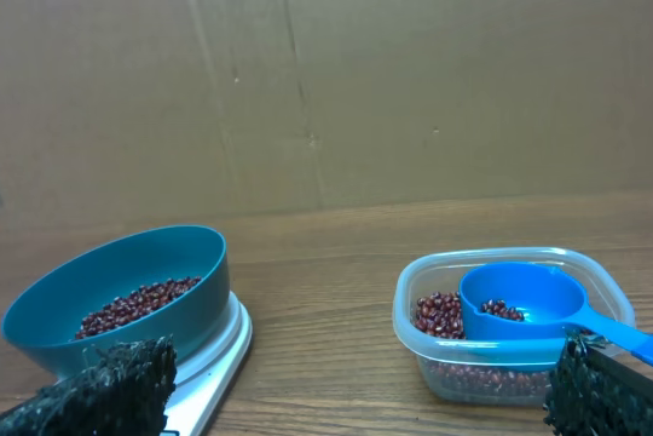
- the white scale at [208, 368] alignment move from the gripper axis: left 5 in, down 7 in
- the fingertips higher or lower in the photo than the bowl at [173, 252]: lower
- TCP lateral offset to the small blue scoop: right 5 in
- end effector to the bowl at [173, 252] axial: 11 in
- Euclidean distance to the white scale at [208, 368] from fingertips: 11 in
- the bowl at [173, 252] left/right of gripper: left
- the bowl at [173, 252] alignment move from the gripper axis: left 8 in, down 5 in
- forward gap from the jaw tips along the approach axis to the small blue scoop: 8 in
